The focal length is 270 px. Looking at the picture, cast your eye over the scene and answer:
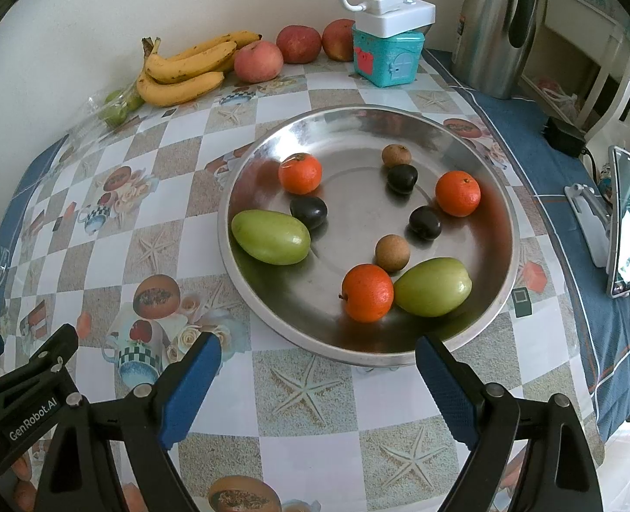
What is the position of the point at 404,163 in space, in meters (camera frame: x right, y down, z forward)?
(0.080, -0.084, 0.220)

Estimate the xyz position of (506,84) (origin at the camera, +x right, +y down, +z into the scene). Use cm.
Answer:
(31.9, -29.0, 28.9)

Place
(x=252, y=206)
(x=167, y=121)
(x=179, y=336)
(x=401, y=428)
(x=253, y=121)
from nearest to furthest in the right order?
(x=401, y=428)
(x=179, y=336)
(x=252, y=206)
(x=253, y=121)
(x=167, y=121)

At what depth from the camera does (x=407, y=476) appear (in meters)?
0.13

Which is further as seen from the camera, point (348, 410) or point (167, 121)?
point (167, 121)

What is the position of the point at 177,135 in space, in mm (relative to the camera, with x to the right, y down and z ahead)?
(-179, -158, 291)

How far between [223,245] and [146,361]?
0.12 m

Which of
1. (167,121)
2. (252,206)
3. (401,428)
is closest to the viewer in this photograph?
(401,428)

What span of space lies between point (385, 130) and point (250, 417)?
10.95 inches

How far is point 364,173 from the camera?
0.24 meters

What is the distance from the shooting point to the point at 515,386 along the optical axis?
0.14m

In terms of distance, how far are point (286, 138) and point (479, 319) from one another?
21.7cm

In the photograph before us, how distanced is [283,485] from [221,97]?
44.4 centimetres

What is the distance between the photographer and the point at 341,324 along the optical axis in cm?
17.5

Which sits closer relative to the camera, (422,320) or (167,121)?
(422,320)

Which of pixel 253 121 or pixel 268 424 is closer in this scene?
pixel 268 424

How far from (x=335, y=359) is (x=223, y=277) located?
4.41 inches

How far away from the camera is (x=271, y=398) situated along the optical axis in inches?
6.32

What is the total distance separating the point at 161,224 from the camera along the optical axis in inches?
9.16

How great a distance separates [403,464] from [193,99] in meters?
0.50

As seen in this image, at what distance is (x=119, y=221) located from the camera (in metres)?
0.24

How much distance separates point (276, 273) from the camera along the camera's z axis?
7.69 inches

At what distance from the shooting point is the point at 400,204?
22.0 centimetres
